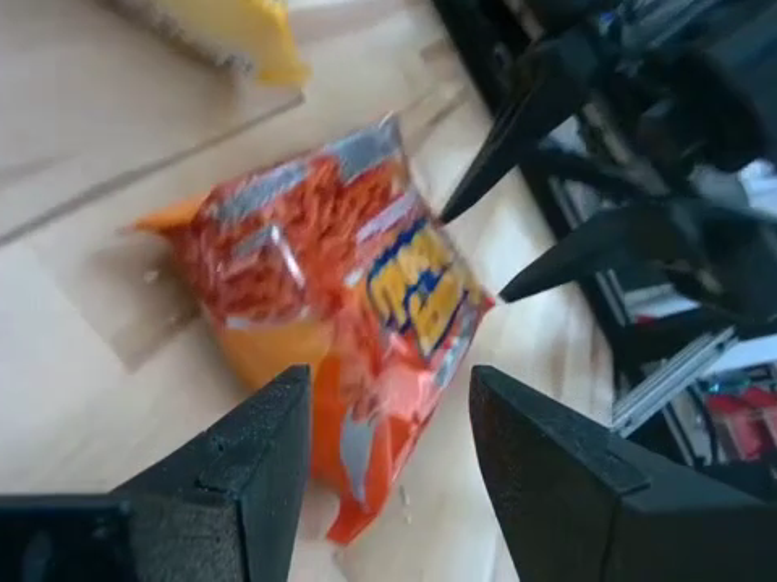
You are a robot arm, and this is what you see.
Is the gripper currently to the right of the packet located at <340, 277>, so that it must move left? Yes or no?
Yes.
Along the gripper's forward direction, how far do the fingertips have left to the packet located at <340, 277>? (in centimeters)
~5.7 centimeters.
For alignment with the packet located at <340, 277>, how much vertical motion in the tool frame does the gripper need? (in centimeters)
Up: 0.6 centimeters.
